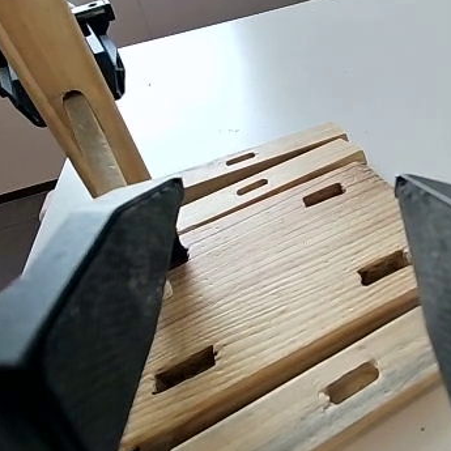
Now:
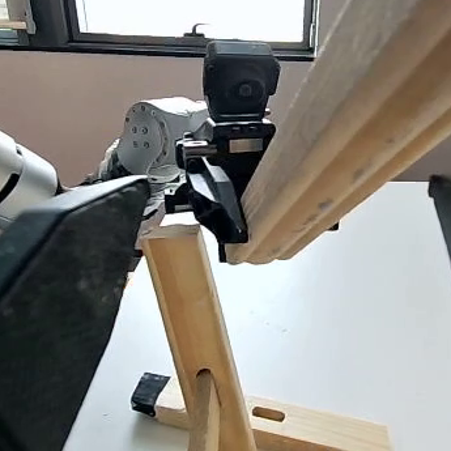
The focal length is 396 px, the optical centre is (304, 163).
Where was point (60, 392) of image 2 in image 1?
on the gripper
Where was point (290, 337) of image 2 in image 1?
[243, 132]
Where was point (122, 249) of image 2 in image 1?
on the gripper
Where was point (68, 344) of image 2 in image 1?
on the gripper
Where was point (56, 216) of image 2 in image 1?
on the gripper
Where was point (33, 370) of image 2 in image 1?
on the gripper
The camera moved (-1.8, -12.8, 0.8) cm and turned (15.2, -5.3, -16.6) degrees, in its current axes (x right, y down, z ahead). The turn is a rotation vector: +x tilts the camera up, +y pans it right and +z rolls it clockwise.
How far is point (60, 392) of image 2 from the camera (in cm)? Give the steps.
Match in image 1: it moves with the camera, so can't triangulate
Depth by eye ≈ 6.7 cm
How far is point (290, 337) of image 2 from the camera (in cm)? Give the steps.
Match in image 1: (243, 132)
Lens distortion: small
With the camera's turn undone = (243, 132) rotated by (-15.2, 5.3, 16.6) degrees = (276, 225)
Shift in y = 225 − 337 = -112 px
Pixels from centre = 225 − 163 = 62 px
Depth = (focal length × move down − pixels from centre × move ahead) ÷ shift = (396 × (-12.8) − 62 × 0.8) ÷ (-112) = (-5068.8 − 49.6) ÷ (-112) = -5118.4 ÷ (-112) = 45.7 cm
